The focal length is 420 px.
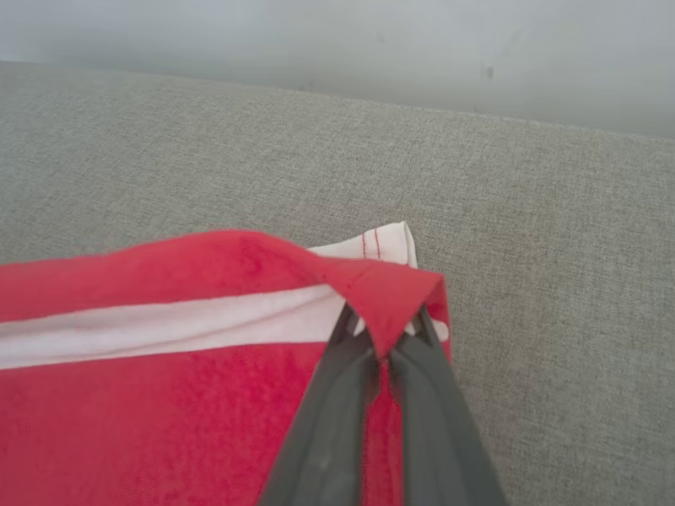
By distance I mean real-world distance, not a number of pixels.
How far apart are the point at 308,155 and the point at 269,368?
10.4cm

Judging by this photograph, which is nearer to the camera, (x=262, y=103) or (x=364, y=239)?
(x=364, y=239)

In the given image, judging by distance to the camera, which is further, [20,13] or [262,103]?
[20,13]

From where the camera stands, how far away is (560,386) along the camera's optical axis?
0.12 meters

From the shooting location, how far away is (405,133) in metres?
0.20

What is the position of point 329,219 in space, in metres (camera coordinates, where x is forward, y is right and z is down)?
(0.178, -0.003, -0.014)

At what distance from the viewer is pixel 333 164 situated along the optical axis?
0.20 m

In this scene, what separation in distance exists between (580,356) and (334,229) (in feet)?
0.34

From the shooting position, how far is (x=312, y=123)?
0.705 feet

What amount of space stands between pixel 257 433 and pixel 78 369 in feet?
0.26

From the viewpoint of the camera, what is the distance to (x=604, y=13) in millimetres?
221

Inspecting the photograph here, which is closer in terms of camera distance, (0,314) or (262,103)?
(0,314)

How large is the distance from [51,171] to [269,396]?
0.610 feet

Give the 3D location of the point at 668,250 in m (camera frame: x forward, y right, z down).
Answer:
(0.136, 0.122, -0.001)

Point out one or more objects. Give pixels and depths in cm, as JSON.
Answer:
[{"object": "pale wall", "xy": [399, 20], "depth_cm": 29.5}]

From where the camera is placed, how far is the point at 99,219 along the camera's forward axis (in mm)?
210

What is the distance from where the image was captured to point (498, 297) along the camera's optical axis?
143mm

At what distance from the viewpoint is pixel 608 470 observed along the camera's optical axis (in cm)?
11.1
